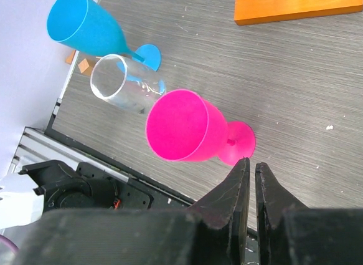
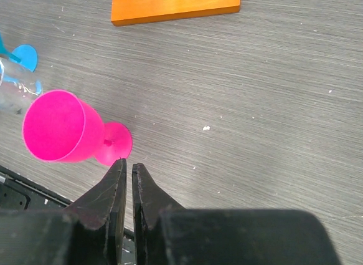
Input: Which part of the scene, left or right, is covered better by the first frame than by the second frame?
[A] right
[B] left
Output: B
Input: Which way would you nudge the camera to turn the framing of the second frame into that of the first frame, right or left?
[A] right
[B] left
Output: B
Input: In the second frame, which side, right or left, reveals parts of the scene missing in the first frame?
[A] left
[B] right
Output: B
